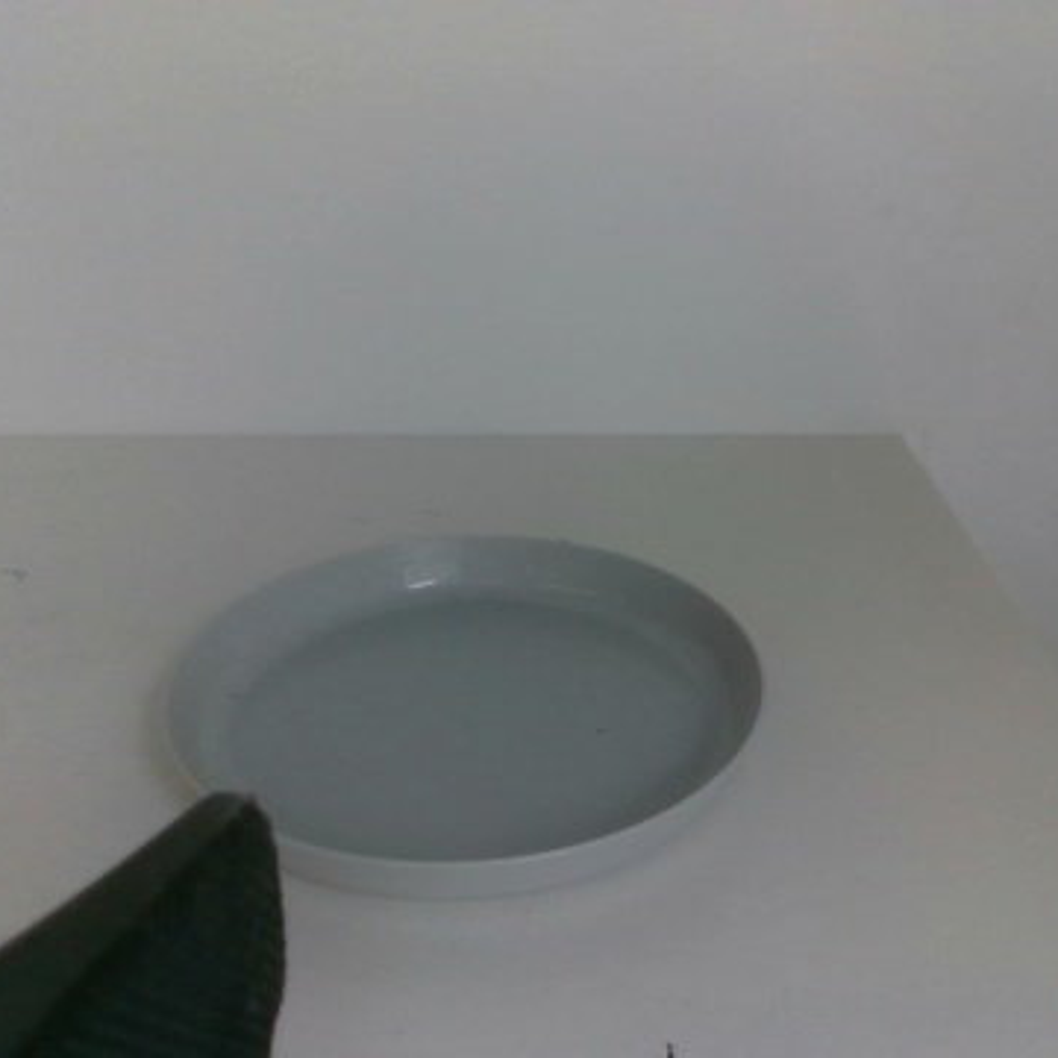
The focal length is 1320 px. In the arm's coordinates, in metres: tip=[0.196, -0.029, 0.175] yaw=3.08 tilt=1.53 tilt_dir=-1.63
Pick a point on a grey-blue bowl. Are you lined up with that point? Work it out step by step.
Grey-blue bowl: pixel (465, 706)
Going straight down, the gripper lands: below the picture
Offset right in the picture ~ -0.059 m
Offset up in the picture ~ 0.283 m
Picture right, in the arm's axes = (cos(yaw), sin(yaw)) = (cos(3.08), sin(3.08)) = (-0.998, 0.062)
Picture up, in the arm's axes = (-sin(yaw), cos(yaw)) = (-0.062, -0.998)
Move = offset right * picture right + offset up * picture up = -0.059 * (-0.998, 0.062) + 0.283 * (-0.062, -0.998) = (0.041, -0.286) m
Target = tip + move = (0.196, -0.029) + (0.041, -0.286) = (0.237, -0.315) m
Length of the move = sqrt(0.041**2 + (-0.286)**2) = 0.289 m
Lined up (within 0.02 m)? 0.289 >= 0.02, so no
